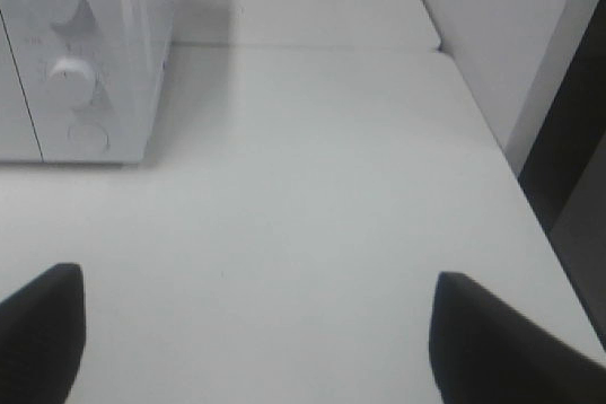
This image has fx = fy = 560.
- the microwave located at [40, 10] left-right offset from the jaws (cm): left by 16
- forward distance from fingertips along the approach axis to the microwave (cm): 33
